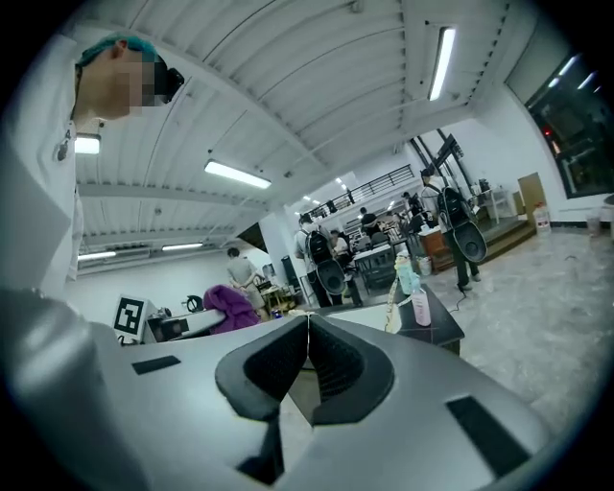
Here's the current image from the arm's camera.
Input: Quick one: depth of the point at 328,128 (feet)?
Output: 6.3
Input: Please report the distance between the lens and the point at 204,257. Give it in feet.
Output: 14.1
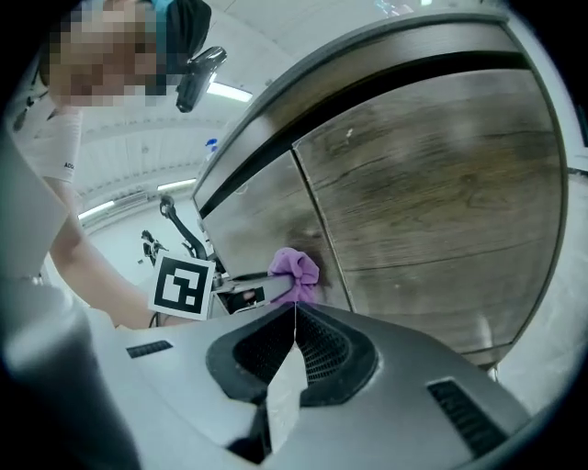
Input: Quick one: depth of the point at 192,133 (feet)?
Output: 6.9
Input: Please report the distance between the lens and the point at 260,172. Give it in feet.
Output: 0.7
